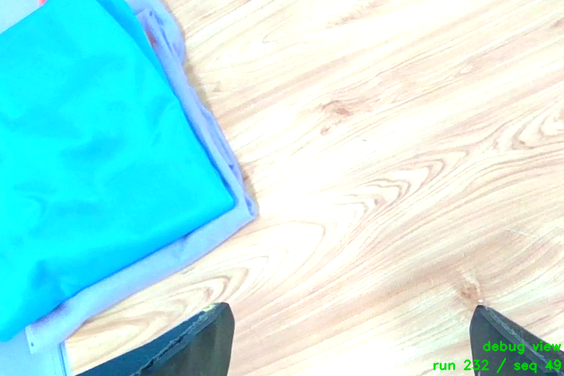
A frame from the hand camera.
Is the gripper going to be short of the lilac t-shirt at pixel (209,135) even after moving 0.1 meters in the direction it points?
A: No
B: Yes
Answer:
B
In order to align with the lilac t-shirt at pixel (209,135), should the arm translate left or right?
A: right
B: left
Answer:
B
